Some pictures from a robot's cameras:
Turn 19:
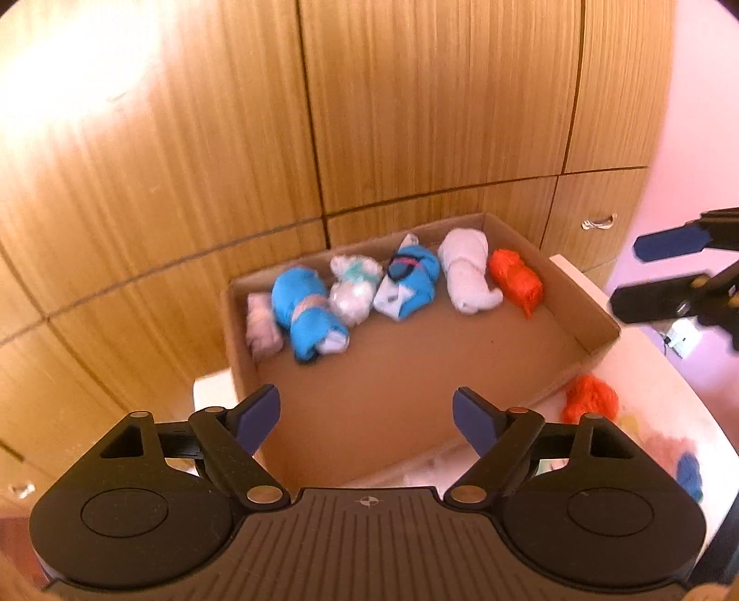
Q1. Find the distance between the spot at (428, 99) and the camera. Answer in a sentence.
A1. Its depth is about 26.7 centimeters.

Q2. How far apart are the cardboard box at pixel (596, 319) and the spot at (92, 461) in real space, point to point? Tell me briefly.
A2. About 35.7 centimeters.

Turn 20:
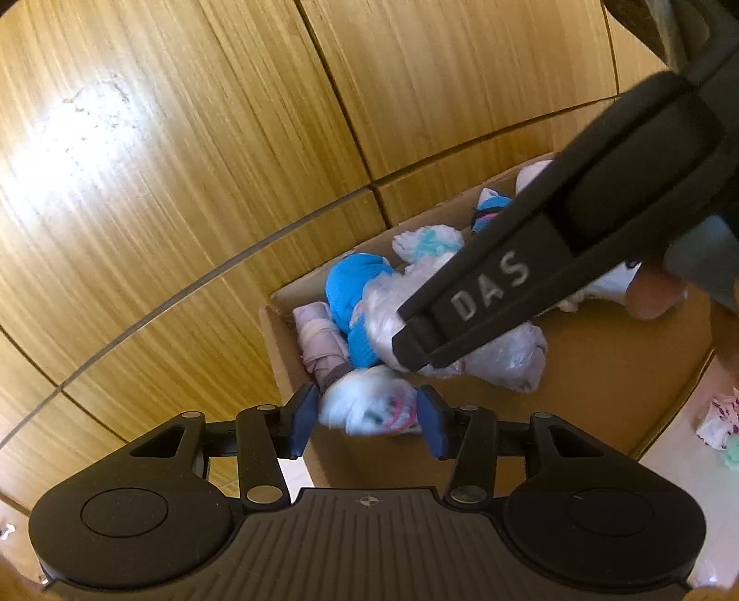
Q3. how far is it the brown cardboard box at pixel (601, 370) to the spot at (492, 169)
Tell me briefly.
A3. Just about 19.0 centimeters.

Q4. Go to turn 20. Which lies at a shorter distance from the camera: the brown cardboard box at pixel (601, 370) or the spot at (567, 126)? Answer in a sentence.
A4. It's the brown cardboard box at pixel (601, 370).

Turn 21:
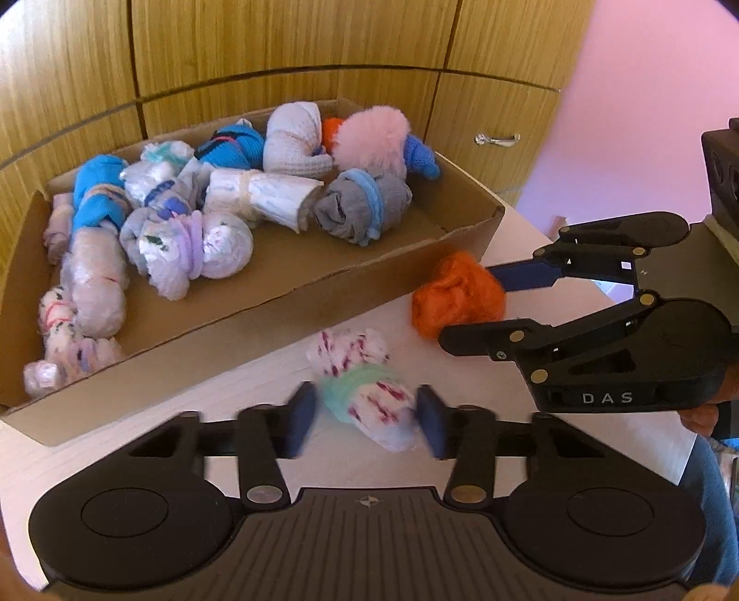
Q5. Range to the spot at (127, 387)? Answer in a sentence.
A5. I'd say 12.1 centimeters.

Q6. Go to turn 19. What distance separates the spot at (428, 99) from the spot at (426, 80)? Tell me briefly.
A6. approx 1.9 centimeters

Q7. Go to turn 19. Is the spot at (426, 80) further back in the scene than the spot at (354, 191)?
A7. No.

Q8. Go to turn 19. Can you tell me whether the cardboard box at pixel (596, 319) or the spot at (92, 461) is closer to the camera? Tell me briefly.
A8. The spot at (92, 461), I think.

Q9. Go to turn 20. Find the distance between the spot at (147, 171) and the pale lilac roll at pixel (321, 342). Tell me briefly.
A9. Roughly 16.3 centimeters in a straight line.

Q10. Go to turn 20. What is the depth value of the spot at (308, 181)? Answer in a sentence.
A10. I'd estimate 22.1 centimeters.

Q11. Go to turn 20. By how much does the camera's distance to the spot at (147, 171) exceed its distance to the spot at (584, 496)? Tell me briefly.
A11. About 12.1 centimeters further away.

